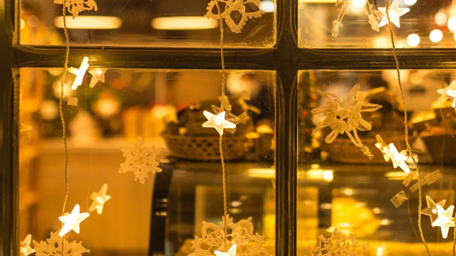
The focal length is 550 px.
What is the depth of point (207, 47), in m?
0.765
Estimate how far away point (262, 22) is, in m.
0.763
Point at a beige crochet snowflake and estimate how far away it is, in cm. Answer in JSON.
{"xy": [217, 244], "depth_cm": 76.1}
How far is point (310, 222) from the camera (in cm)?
76.7
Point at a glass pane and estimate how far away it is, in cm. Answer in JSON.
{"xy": [156, 203], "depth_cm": 77.1}
